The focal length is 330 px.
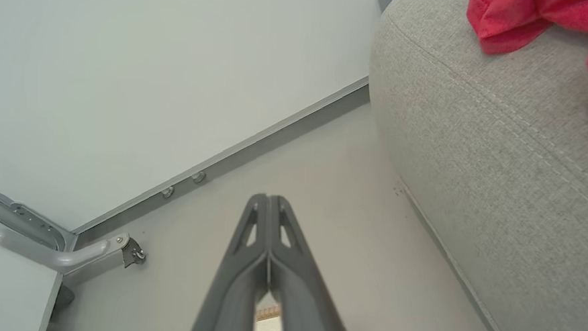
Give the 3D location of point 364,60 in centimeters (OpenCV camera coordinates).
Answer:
(14.5, -21.9, 71.0)

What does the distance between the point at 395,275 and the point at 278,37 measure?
0.471 m

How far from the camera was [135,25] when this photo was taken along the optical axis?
0.560 metres

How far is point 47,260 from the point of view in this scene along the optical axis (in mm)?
730

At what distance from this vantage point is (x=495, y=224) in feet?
0.781

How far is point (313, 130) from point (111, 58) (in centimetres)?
46.0

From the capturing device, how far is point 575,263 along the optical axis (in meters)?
0.186

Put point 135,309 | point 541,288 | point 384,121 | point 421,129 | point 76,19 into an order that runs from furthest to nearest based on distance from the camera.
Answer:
1. point 135,309
2. point 76,19
3. point 384,121
4. point 421,129
5. point 541,288

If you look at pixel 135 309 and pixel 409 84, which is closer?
pixel 409 84

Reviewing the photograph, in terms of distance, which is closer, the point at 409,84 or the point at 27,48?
the point at 409,84

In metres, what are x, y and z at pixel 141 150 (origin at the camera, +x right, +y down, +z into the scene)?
(-0.357, -0.037, 0.737)

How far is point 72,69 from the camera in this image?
58.1 centimetres

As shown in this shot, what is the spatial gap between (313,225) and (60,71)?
1.865ft

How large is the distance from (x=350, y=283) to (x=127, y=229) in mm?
668

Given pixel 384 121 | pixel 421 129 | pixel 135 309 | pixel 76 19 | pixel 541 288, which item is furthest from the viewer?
pixel 135 309

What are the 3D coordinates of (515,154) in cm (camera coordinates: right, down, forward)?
(14.0, -0.7, 22.3)

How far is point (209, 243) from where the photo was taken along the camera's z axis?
71.4cm

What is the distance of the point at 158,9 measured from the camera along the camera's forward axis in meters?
0.552

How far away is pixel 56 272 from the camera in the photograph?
0.751 m

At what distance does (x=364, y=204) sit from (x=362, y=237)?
6.8cm

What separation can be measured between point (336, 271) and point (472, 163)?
14.12 inches

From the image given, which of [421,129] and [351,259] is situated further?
[351,259]

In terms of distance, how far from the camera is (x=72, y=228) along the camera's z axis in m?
0.857
